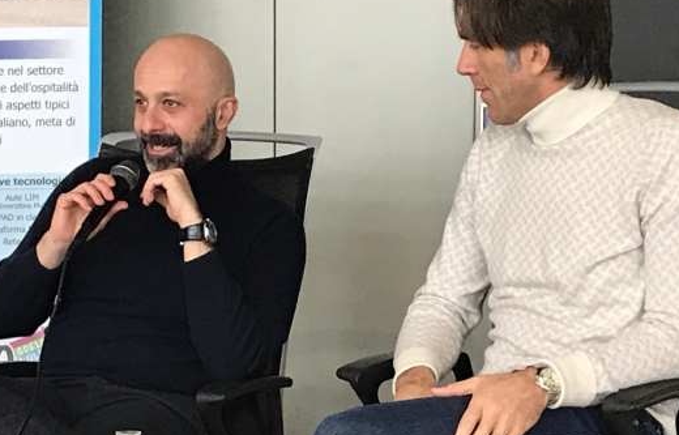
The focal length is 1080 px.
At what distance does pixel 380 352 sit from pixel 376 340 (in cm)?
4

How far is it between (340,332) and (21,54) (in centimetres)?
111

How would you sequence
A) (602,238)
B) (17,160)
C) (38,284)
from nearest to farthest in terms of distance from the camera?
(602,238) < (38,284) < (17,160)

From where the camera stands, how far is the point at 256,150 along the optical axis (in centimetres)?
283

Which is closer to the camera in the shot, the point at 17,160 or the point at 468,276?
the point at 468,276

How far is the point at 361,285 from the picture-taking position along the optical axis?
9.50ft

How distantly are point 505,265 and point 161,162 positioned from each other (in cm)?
74

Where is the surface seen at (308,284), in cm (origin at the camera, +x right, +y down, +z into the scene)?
(-8, 18, 293)

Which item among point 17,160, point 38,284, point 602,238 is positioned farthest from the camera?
point 17,160

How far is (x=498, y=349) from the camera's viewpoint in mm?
1787

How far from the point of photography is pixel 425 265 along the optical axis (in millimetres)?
2860

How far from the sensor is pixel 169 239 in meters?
2.09

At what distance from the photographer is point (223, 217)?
2.11m

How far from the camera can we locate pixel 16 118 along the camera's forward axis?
281 centimetres

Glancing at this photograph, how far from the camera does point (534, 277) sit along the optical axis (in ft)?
5.73

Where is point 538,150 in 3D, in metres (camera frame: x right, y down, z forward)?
(0.34, -0.11, 1.82)

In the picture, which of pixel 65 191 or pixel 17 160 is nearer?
pixel 65 191

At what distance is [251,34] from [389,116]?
1.47ft

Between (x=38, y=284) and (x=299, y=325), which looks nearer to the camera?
(x=38, y=284)

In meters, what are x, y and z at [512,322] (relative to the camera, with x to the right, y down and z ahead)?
(0.28, 0.17, 1.77)

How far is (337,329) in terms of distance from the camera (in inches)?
114

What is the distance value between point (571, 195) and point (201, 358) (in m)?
0.72

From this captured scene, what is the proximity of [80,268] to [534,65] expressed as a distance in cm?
96
